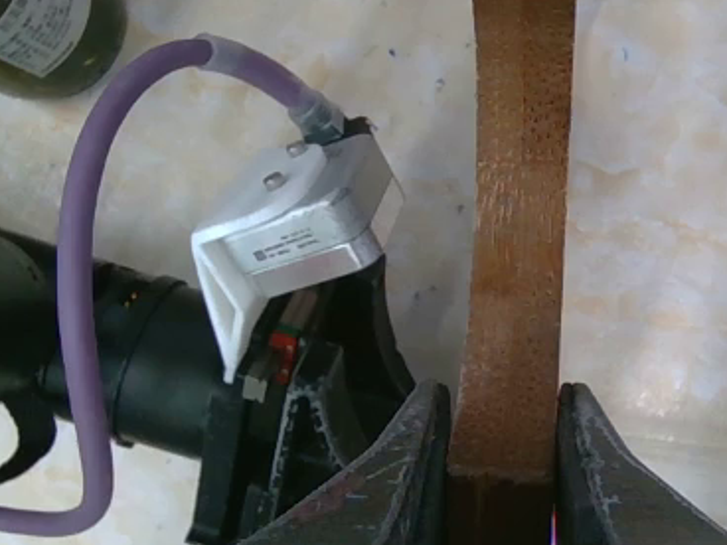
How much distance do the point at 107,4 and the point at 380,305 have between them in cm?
18.7

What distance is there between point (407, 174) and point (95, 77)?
0.470 ft

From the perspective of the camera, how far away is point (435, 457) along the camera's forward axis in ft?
0.364

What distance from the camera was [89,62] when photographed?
390 millimetres

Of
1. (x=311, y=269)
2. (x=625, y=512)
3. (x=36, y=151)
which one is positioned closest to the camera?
(x=625, y=512)

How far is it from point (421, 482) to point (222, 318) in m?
0.157

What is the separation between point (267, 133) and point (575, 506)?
323 mm

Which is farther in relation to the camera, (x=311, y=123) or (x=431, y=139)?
(x=431, y=139)

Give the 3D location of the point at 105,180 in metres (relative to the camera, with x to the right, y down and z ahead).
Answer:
(-0.112, -0.041, 0.410)

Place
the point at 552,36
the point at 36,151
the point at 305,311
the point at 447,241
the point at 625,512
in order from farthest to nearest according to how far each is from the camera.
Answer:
the point at 36,151, the point at 447,241, the point at 305,311, the point at 552,36, the point at 625,512

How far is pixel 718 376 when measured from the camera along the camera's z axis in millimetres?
353

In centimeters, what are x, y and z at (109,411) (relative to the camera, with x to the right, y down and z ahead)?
(-7.9, 4.5, 29.4)

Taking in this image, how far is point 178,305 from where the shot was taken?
11.94 inches

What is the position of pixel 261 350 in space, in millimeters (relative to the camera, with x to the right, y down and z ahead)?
(-29, 24, 267)

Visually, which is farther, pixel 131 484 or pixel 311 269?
pixel 131 484

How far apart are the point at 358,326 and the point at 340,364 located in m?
0.041

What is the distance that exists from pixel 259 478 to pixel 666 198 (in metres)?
0.207

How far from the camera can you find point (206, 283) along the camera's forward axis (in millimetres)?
247

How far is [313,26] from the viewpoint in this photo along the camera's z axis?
394 millimetres

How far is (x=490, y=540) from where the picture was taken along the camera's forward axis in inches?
4.70

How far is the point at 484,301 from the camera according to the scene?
12.7cm

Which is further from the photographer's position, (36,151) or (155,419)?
(36,151)

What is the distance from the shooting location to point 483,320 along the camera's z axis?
0.414 feet
